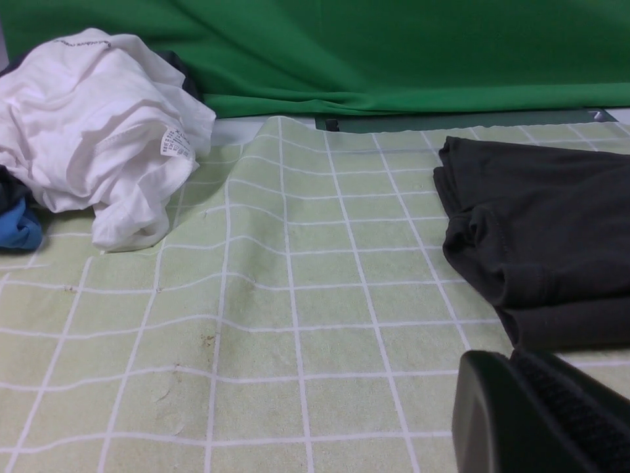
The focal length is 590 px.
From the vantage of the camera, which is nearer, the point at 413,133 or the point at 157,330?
the point at 157,330

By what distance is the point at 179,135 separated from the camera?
1.458 ft

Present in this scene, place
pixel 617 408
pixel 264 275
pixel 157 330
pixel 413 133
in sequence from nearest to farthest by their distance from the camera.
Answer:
pixel 617 408 → pixel 157 330 → pixel 264 275 → pixel 413 133

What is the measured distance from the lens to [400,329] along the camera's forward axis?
0.35 metres

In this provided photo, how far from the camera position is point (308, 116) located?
62.9 centimetres

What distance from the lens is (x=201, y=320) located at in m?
0.34

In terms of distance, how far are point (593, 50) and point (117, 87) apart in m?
0.48

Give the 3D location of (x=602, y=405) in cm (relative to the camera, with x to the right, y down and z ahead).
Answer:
(4.5, 2.6, 9.6)

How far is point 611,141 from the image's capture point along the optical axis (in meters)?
0.57

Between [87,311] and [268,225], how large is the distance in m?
0.14

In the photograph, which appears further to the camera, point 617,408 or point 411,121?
point 411,121

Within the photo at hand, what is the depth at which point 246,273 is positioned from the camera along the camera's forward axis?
1.256 feet

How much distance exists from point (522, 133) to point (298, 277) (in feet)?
1.03

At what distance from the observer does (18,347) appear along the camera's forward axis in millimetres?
333

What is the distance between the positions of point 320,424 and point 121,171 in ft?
0.81

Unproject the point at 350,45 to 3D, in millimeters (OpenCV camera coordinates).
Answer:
(36, -196, 616)

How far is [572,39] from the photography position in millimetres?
628

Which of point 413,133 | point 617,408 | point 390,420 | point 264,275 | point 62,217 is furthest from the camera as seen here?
point 413,133

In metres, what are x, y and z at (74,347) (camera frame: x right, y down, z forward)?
(-0.138, 0.064, 0.333)

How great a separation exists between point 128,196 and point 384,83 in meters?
0.33

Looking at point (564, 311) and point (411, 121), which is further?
point (411, 121)

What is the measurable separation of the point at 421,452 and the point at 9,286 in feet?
0.91

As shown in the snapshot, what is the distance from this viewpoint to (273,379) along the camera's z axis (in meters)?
0.32
